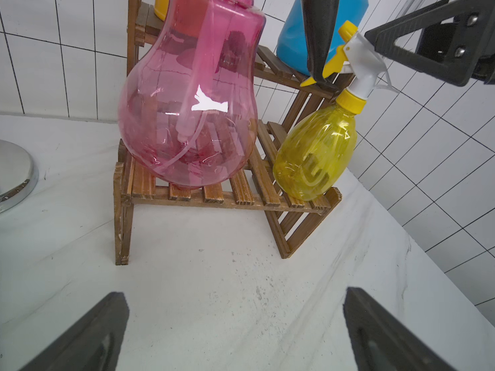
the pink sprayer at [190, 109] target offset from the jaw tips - left by 3 centimeters, up by 5 centimeters, forward by 14 centimeters
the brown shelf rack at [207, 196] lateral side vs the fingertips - left
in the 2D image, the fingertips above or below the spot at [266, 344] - above
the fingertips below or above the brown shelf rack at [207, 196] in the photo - below
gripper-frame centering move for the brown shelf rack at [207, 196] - left by 2 centimeters, down by 5 centimeters
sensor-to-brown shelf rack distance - 26 centimeters
